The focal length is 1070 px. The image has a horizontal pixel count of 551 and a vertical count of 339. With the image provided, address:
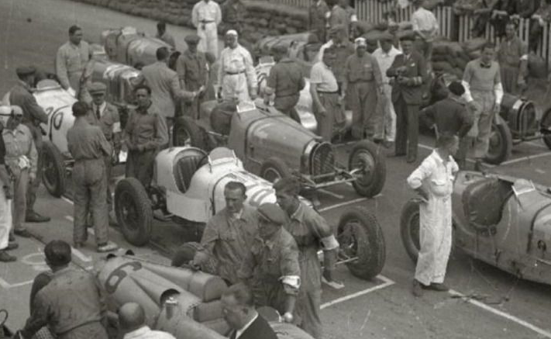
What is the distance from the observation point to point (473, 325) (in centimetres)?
1078

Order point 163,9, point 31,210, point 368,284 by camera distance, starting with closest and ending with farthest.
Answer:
point 368,284 < point 31,210 < point 163,9

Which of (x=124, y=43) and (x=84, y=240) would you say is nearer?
(x=84, y=240)

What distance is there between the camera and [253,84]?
17864 millimetres

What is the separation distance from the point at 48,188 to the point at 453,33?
1087cm

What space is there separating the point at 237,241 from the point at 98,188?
326 cm

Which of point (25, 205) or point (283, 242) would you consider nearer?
point (283, 242)

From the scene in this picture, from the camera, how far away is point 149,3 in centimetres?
3329

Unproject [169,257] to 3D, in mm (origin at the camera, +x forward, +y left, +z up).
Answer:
(12759, 1256, -1047)

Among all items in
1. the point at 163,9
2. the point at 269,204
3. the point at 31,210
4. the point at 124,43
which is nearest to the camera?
the point at 269,204

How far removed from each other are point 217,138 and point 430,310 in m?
5.38

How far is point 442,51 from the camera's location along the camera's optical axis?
67.6 feet

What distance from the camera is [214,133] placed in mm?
15614

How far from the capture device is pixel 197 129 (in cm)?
1560

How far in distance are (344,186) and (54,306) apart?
25.0 ft

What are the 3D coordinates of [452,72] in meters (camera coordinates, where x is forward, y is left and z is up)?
(19.25, -3.17, 1.74)

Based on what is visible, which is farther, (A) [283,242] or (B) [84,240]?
(B) [84,240]

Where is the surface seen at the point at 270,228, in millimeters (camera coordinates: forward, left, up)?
(9145, 39, -502)

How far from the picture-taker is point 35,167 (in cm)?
1412

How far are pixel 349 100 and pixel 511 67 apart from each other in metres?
3.37

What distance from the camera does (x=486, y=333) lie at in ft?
34.8

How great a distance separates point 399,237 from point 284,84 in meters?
3.98

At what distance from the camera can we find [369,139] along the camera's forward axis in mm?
17578
